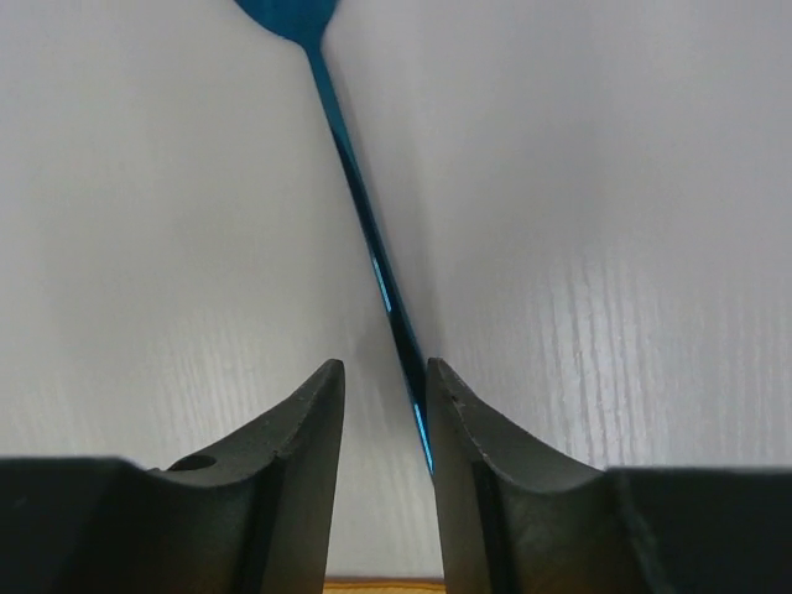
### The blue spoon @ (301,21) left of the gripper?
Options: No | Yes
Yes

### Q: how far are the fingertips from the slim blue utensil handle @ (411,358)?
1.3 centimetres.

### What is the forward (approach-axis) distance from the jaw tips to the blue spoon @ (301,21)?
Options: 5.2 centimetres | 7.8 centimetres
7.8 centimetres

